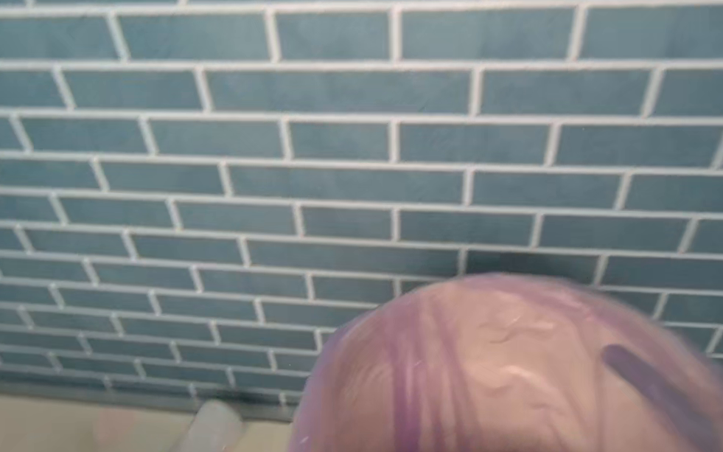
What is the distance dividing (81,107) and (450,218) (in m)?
0.334

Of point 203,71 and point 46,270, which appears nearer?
point 203,71

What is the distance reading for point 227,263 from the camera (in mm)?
523

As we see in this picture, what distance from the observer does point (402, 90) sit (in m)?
0.381

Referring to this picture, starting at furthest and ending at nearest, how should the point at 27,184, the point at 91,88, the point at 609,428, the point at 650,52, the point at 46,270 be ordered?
the point at 46,270 → the point at 27,184 → the point at 91,88 → the point at 609,428 → the point at 650,52

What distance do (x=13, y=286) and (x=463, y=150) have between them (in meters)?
0.543

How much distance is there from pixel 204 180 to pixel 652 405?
0.391 meters

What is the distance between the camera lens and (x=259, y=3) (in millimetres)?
349

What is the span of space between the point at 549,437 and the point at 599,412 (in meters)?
0.066

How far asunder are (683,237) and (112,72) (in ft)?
1.614

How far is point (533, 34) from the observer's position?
1.131 ft

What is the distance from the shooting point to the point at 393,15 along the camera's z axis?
345 millimetres

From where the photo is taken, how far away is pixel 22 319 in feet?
2.069

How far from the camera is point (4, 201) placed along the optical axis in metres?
0.506

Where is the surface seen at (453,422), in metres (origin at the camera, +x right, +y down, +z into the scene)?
(0.081, 0.160, 0.442)

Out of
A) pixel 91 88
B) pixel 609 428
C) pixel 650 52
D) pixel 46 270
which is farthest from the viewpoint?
pixel 46 270

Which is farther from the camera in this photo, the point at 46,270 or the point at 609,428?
the point at 46,270

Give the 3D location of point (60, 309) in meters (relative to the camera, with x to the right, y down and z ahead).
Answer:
(-0.363, 0.093, 0.606)

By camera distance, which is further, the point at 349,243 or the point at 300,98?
the point at 349,243

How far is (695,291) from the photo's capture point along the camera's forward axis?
458 mm

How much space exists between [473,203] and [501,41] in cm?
13.7

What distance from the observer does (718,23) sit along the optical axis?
32.4 centimetres

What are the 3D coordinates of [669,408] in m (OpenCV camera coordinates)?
(0.201, 0.110, 0.327)
